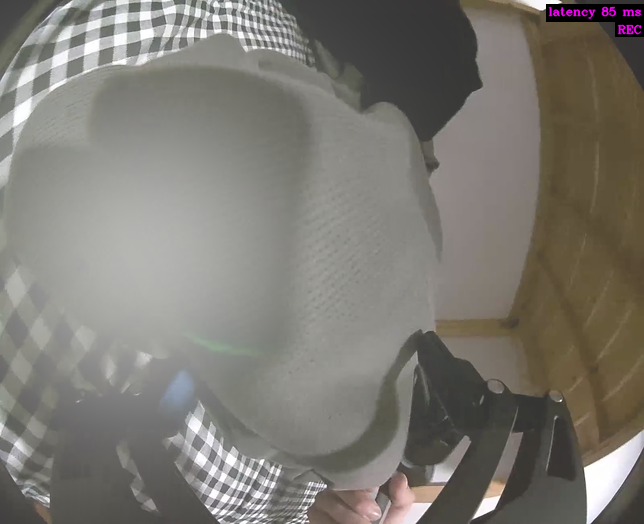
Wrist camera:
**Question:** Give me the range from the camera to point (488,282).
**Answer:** 1257 mm

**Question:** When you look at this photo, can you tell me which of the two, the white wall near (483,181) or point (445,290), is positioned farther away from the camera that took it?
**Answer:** Point (445,290)

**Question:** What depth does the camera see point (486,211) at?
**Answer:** 1022 mm

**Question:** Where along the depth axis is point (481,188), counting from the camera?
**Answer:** 962 mm

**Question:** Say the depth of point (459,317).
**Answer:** 1471 mm

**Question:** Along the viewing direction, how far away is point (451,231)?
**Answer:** 1151 mm

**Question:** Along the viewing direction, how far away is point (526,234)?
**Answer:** 1006 mm

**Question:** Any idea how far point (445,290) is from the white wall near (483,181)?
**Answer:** 699 mm

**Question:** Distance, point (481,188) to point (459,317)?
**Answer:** 897 mm

